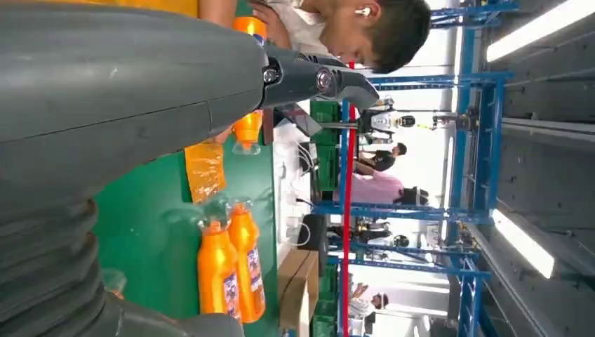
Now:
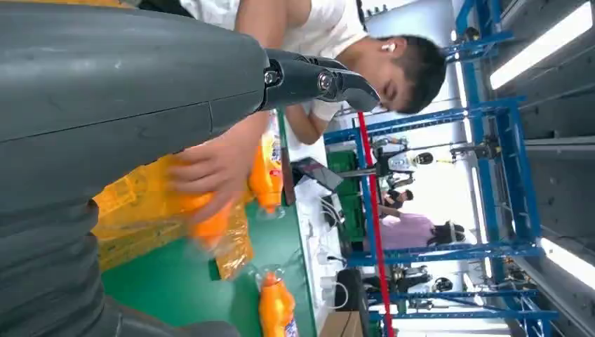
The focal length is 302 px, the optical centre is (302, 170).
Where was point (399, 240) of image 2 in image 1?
[368, 196]
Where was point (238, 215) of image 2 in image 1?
[215, 145]
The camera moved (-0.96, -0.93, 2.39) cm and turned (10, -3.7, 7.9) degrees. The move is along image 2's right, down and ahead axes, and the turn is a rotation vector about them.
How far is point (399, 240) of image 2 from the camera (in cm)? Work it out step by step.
Same point in image 1: (368, 196)
Lens distortion: small
Without the rotation = (368, 196) rotated by (-10, 3.7, -7.9) degrees = (398, 240)
Parallax in x = 398 - 399 = -1 px, too small to triangulate
Depth: about 236.0 cm
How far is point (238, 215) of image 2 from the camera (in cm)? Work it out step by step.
Same point in image 1: (215, 145)
Lens distortion: small
Without the rotation = (215, 145) rotated by (-10, 3.7, -7.9) degrees = (236, 208)
Parallax in y = 208 - 215 = -7 px, too small to triangulate
Depth: about 57.9 cm
